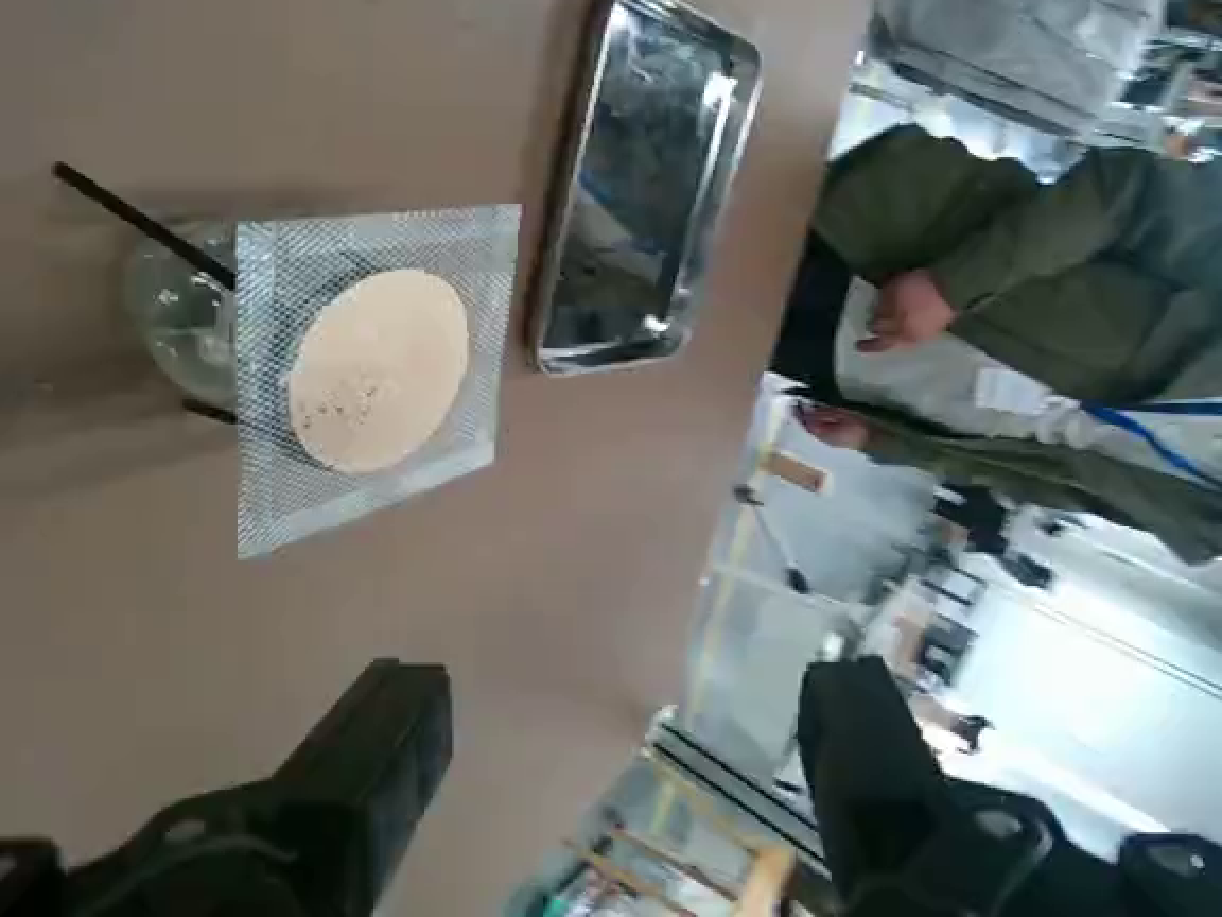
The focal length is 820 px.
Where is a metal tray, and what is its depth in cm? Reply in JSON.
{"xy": [667, 98], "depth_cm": 59.8}
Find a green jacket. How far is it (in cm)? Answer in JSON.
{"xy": [1129, 281], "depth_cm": 89.9}
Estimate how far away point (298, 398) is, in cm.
28.4
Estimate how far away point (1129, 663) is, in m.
6.063
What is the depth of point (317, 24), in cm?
36.7
